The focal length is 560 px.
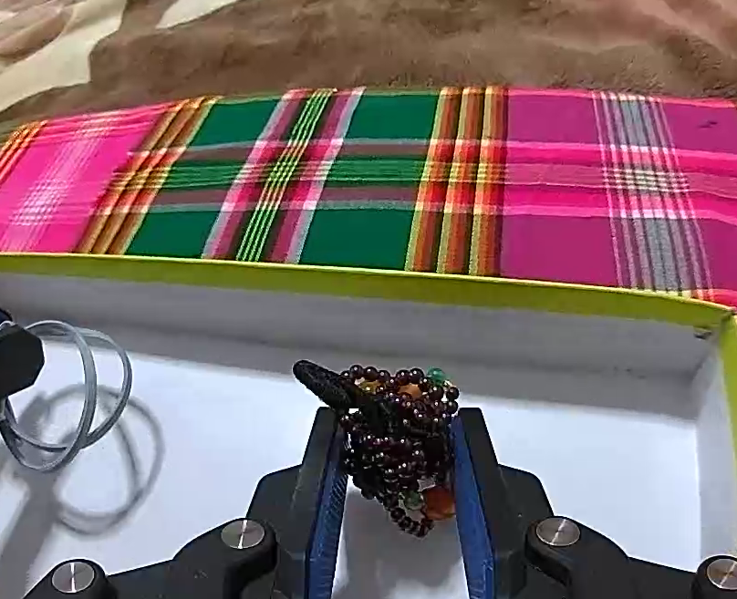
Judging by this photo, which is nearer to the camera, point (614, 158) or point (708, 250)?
point (708, 250)

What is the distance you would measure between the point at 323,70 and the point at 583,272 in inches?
11.81

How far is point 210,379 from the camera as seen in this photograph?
165 millimetres

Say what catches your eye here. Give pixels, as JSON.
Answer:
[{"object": "cord", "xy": [79, 404]}, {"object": "dark beaded bracelet", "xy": [399, 431]}]

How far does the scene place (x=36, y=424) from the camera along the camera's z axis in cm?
16.5

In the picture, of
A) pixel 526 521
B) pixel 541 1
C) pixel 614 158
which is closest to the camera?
pixel 526 521

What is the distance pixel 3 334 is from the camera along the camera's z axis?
0.134m

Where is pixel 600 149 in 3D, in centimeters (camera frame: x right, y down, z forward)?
(9.3, -6.0, 20.6)

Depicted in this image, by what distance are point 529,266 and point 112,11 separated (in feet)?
2.044

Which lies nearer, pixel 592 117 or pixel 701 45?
pixel 592 117

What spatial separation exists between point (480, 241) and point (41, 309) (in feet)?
0.530

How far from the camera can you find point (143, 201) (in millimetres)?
229

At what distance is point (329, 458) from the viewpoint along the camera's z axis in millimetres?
100

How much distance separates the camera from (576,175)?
199 millimetres

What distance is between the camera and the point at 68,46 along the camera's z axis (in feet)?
1.699

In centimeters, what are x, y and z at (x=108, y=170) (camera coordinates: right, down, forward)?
(-12.8, -6.2, 25.0)

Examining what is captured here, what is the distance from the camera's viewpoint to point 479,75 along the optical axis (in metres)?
0.361

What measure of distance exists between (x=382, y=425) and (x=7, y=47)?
0.719 m
